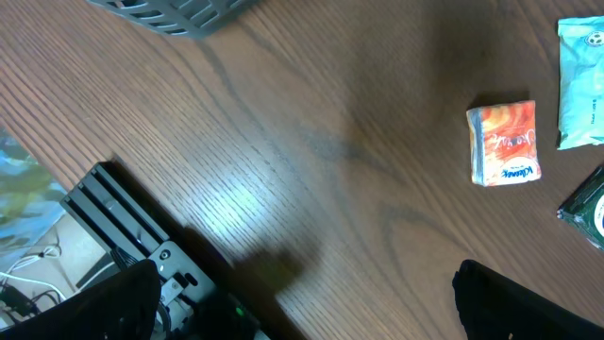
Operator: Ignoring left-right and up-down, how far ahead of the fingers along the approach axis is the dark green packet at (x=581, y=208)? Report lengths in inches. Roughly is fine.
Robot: Approx. 7 inches.
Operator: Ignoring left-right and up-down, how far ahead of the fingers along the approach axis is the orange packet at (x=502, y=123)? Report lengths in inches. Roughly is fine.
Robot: Approx. 7 inches.
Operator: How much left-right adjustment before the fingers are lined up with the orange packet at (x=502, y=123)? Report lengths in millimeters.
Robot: 175 millimeters to the right to line up with the orange packet at (x=502, y=123).
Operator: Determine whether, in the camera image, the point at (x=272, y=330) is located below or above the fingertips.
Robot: The point at (x=272, y=330) appears below the fingertips in the camera image.
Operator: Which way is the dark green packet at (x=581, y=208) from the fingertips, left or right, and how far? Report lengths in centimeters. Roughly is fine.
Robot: Approximately 26 centimeters to the right.
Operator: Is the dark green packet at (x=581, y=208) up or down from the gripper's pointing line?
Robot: In the gripper frame, the vertical direction toward the dark green packet at (x=581, y=208) is down.
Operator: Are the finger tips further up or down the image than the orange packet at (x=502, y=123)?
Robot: In the image, the finger tips appear further down.
